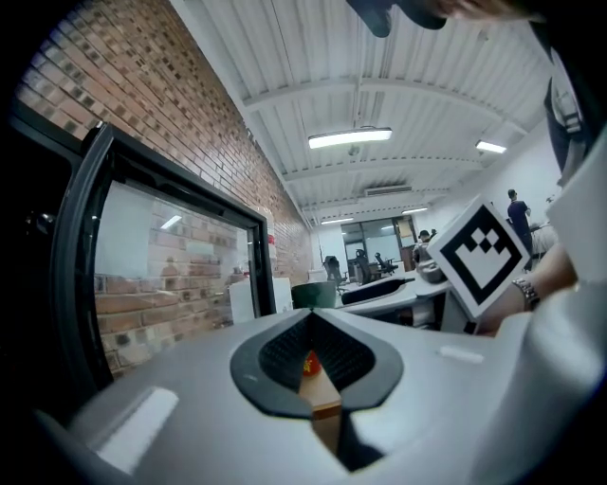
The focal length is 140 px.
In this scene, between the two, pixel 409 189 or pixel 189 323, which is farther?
pixel 409 189

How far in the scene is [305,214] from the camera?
4147 mm

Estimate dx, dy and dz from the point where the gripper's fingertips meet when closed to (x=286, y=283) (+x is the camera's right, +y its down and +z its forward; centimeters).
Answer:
(-13.7, 22.8, 77.9)

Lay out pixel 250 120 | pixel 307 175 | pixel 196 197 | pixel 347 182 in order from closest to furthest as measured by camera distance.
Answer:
pixel 196 197, pixel 250 120, pixel 307 175, pixel 347 182

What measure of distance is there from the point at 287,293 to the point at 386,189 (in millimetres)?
3915

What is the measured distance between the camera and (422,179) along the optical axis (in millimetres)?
3303

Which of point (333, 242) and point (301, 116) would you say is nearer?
point (301, 116)

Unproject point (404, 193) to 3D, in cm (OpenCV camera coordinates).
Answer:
(279.9, -132.7, 358.3)

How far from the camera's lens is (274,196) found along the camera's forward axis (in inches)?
78.87

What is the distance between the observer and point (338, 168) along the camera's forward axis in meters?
2.794

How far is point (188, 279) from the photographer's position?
179mm

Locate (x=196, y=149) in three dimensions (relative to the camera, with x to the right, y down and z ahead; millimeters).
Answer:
(-642, -528, 633)

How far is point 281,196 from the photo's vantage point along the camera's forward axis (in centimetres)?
237.4

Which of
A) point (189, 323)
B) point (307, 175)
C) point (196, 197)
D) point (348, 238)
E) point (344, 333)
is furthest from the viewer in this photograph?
point (348, 238)

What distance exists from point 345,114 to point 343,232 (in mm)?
3020

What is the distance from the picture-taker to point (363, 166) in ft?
8.963

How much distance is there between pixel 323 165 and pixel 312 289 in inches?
95.63

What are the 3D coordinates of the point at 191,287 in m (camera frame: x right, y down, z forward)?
(-0.179, 0.074, 0.181)

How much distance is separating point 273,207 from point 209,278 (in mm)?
1781

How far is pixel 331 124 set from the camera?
1.833 metres

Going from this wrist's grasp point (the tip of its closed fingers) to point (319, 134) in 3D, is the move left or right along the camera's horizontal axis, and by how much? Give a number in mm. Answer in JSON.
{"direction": "right", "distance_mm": 148}

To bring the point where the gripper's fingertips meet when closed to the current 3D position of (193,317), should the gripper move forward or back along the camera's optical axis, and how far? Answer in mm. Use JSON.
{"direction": "forward", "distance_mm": 60}

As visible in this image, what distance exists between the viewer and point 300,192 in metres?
3.593

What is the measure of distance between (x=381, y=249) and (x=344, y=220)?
1.380m

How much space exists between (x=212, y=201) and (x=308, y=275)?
12.201 feet

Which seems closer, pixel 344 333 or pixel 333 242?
pixel 344 333

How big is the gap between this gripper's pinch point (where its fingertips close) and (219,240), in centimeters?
23.6
